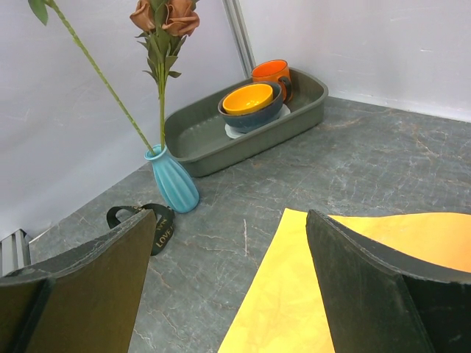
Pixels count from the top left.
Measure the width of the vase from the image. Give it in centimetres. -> around 5.2 cm
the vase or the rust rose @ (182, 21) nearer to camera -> the rust rose
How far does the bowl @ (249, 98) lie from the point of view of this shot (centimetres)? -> around 62.4 cm
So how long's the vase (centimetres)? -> around 12.6 cm
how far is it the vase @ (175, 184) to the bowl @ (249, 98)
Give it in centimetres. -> around 26.9 cm
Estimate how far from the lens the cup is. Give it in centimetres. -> around 67.4 cm
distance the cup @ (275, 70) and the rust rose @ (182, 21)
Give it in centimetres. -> around 37.9 cm
